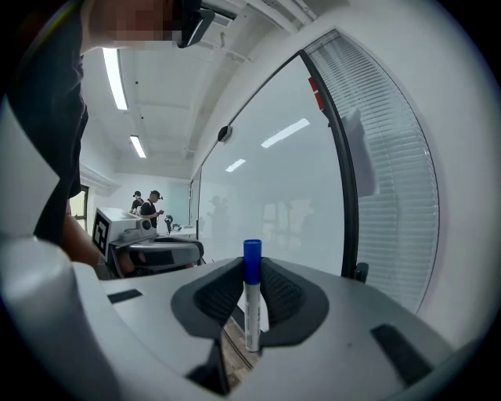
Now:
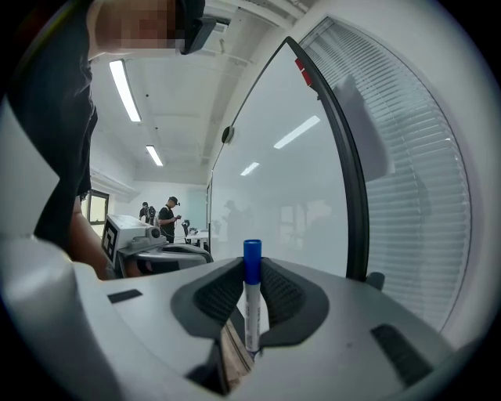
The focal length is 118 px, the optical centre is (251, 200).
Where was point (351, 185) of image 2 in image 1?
[348, 199]
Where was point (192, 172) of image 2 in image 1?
[175, 166]
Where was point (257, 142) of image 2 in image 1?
[260, 147]
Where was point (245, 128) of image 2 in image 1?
[242, 129]
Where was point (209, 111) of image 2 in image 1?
[199, 104]
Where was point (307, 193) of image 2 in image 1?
[311, 200]
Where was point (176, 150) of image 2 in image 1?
[160, 142]
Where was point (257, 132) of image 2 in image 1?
[261, 138]
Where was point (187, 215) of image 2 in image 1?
[169, 211]
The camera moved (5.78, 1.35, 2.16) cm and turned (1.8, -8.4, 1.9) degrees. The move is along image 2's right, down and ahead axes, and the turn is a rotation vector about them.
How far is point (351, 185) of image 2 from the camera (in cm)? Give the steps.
In image 1: (348, 199)
Lens distortion: too large to triangulate
Depth by eye ≈ 10.4 cm
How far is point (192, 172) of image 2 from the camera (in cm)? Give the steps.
In image 1: (175, 166)
Lens distortion: too large to triangulate
Depth by eye ≈ 438.0 cm
